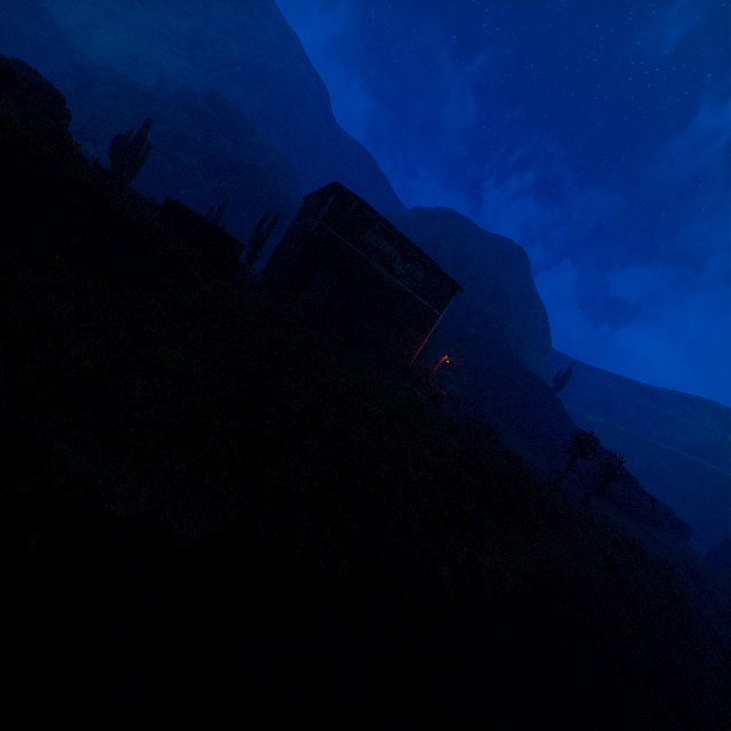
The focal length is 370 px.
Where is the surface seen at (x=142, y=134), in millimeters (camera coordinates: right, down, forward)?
(-12228, -12666, 20016)

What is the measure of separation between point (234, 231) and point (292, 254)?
26.1 meters

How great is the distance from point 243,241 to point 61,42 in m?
43.3

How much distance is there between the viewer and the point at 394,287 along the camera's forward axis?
22.3 meters

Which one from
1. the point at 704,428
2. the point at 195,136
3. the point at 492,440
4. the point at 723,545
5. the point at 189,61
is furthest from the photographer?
the point at 704,428

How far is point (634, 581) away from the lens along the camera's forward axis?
13609mm

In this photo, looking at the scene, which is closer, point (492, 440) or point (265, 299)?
point (265, 299)

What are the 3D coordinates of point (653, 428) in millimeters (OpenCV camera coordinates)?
(62139, 13658, 78750)

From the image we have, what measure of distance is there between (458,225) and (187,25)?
227 feet

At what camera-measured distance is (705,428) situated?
74.9 m

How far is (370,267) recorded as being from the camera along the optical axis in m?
21.4

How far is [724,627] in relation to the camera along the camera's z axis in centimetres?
2080

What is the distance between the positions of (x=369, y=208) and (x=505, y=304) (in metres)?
37.9

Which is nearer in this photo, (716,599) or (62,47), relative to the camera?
(716,599)

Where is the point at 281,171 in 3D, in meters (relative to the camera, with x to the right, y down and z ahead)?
(-13.72, -31.65, 59.75)

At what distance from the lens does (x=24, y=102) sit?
45.9 feet

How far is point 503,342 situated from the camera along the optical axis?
48.2 meters

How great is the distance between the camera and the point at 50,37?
166 feet

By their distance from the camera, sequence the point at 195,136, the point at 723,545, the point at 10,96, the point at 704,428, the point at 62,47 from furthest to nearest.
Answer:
1. the point at 704,428
2. the point at 62,47
3. the point at 195,136
4. the point at 723,545
5. the point at 10,96

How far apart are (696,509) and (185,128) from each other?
8123cm

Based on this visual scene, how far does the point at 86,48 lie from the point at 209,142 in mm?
38037

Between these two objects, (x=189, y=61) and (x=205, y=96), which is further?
(x=189, y=61)

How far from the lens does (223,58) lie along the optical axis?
77125mm
